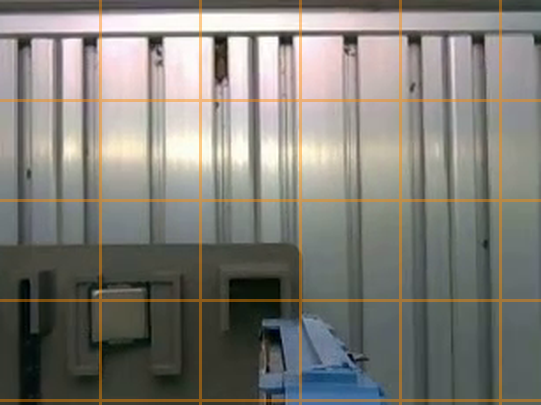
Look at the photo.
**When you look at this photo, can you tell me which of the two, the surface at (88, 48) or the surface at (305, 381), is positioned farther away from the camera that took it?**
It's the surface at (88, 48).

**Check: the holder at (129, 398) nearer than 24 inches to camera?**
yep

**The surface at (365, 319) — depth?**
Its depth is about 16.7 inches.

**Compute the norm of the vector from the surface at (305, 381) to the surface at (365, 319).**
I get 11.7 inches.

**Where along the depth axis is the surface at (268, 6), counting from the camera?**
That's 17.3 inches.

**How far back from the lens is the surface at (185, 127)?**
About 16.9 inches from the camera.

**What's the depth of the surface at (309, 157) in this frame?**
Somewhere near 17.0 inches.

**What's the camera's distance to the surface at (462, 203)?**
17.0 inches or so.

